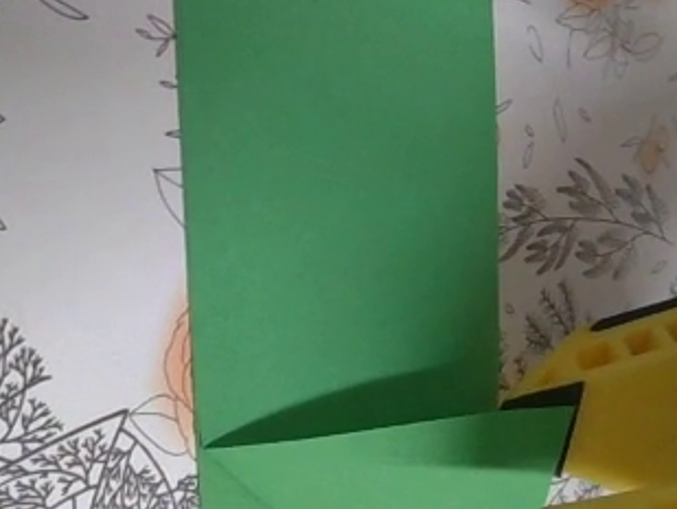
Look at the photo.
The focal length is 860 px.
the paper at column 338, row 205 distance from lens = 195mm
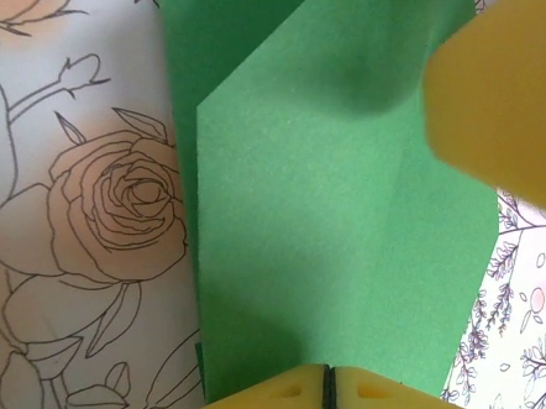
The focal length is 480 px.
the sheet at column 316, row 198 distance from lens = 95mm
